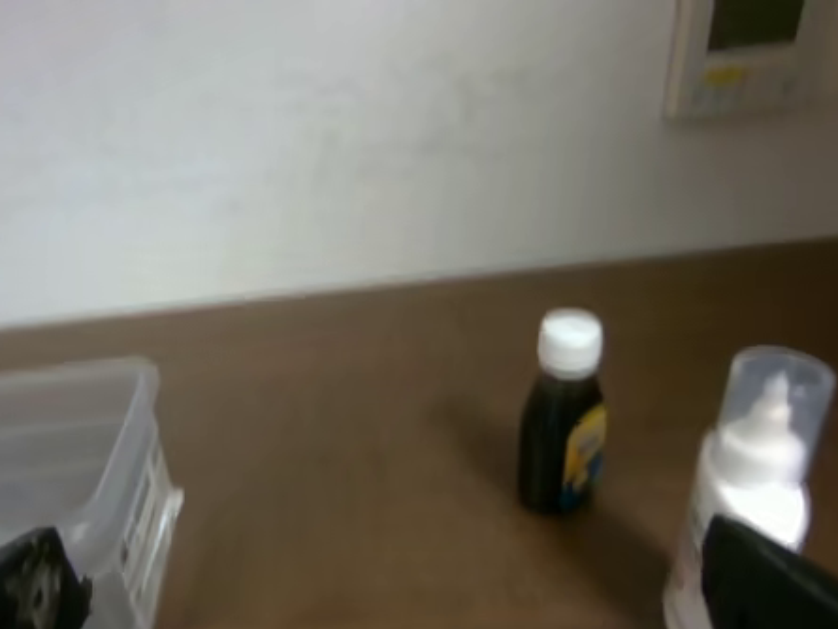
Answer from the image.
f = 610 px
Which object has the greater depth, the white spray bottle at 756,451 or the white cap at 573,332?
The white cap sits farther back.
